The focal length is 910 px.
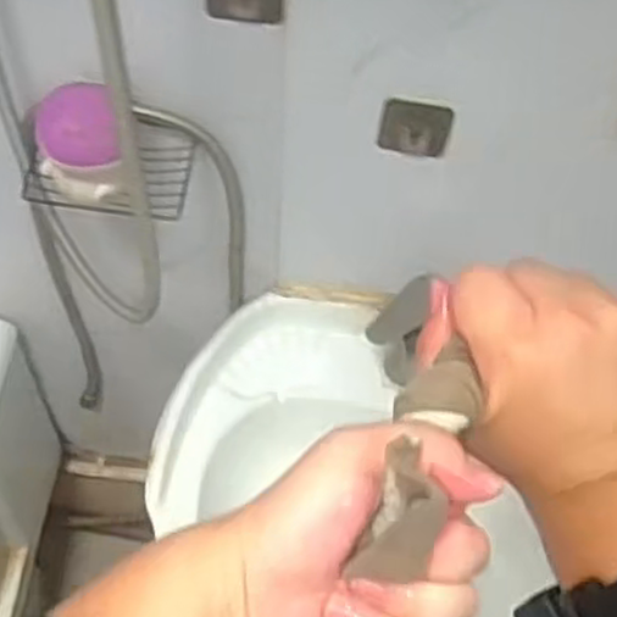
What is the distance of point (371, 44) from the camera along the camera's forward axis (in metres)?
0.695

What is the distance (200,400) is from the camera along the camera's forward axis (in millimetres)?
926

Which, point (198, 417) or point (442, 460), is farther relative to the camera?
point (198, 417)

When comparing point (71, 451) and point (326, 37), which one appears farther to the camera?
point (71, 451)

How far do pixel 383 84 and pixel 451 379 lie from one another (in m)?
0.397

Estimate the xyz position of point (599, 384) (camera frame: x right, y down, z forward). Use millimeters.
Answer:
(122, 32, 377)

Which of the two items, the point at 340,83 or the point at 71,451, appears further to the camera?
the point at 71,451

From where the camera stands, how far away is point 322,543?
0.329 metres

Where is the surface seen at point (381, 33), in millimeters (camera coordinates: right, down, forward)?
(55, -207, 688)

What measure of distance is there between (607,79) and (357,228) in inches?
10.57

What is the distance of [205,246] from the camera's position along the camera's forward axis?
89.8 centimetres

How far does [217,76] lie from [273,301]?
30.2 cm

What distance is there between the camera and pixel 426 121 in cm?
73.9

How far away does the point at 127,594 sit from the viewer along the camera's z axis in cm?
31.9

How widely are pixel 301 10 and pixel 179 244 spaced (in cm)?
28.7

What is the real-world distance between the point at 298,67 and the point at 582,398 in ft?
1.401

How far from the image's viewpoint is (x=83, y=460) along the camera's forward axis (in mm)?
1391

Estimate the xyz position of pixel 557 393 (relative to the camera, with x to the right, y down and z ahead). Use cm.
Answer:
(10.4, 3.5, 37.5)

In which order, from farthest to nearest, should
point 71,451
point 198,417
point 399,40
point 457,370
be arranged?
point 71,451, point 198,417, point 399,40, point 457,370

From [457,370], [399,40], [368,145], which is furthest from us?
[368,145]

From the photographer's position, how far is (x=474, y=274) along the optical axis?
394mm

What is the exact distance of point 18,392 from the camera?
1.129 meters

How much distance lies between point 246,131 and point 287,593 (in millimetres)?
518
